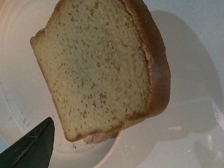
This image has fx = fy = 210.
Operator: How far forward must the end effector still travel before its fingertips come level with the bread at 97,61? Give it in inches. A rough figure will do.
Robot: 2
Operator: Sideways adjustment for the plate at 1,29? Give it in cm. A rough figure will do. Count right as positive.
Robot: -15
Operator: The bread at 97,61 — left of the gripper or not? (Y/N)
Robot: Y.
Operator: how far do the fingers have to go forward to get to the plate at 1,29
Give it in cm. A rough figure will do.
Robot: 17
